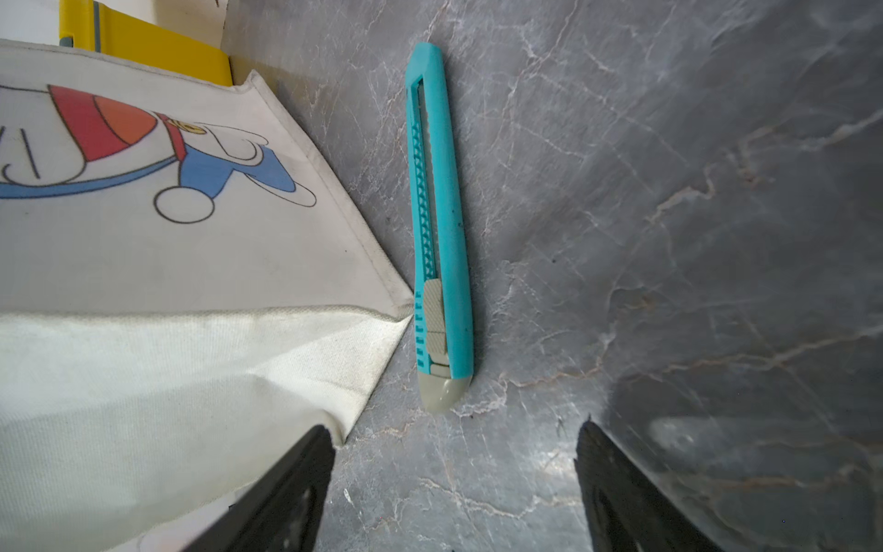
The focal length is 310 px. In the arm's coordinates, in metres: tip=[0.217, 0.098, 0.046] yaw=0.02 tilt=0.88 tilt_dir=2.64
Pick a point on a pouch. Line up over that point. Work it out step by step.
Pouch: pixel (143, 238)
Where the gripper would land: (524, 401)
Error right in the picture ≈ -0.107 m
Error up in the picture ≈ 0.059 m
Picture right, in the arm's axes = (cos(yaw), sin(yaw)) = (cos(0.02), sin(0.02)) = (1.000, 0.020)
Picture up, in the arm's axes = (-sin(yaw), cos(yaw)) = (-0.020, 1.000)
Move = error right × picture right + error up × picture up = -0.107 × (1.000, 0.020) + 0.059 × (-0.020, 1.000) = (-0.108, 0.057) m
Goal = tip + move = (0.217, 0.098) + (-0.108, 0.057) = (0.109, 0.155) m
Length of the move = √((-0.108)² + 0.057²) = 0.122 m
Lined up before the move (within 0.02 m)? 0.122 ≥ 0.02, so no
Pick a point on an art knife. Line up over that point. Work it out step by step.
Art knife: pixel (438, 230)
Where the gripper would land: (524, 401)
Error right in the picture ≈ -0.037 m
Error up in the picture ≈ 0.064 m
Picture right, in the arm's axes = (cos(yaw), sin(yaw)) = (cos(0.02), sin(0.02)) = (1.000, 0.020)
Picture up, in the arm's axes = (-sin(yaw), cos(yaw)) = (-0.020, 1.000)
Move = error right × picture right + error up × picture up = -0.037 × (1.000, 0.020) + 0.064 × (-0.020, 1.000) = (-0.038, 0.063) m
Goal = tip + move = (0.217, 0.098) + (-0.038, 0.063) = (0.179, 0.161) m
Length of the move = √((-0.038)² + 0.063²) = 0.074 m
Lined up before the move (within 0.02 m)? 0.074 ≥ 0.02, so no
